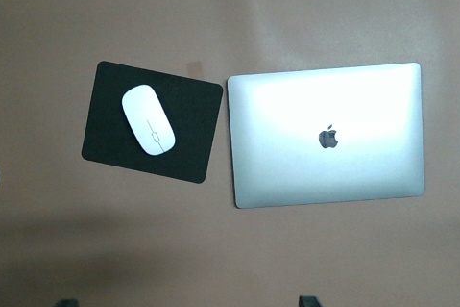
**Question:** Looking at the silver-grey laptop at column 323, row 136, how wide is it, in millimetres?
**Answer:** That'd be about 209 mm.

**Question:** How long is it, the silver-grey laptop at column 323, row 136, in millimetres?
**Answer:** Looks like 300 mm.

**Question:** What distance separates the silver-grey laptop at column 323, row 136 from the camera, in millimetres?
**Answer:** Its depth is about 589 mm.

